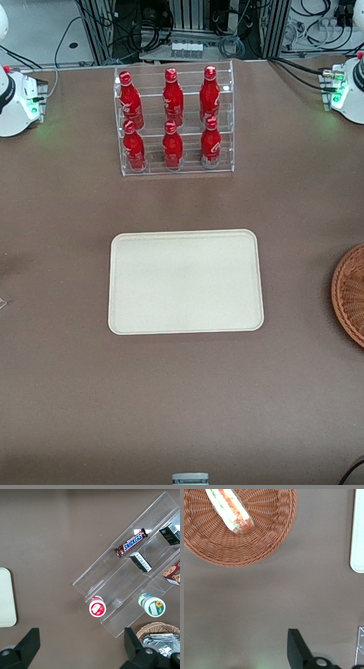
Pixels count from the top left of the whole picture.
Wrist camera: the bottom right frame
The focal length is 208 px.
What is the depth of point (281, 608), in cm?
60.8
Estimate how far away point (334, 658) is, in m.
0.664
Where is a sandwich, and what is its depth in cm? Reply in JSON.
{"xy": [229, 505], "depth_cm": 41.7}
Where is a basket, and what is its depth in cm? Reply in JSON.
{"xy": [195, 536], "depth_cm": 51.5}
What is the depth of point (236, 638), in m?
0.638
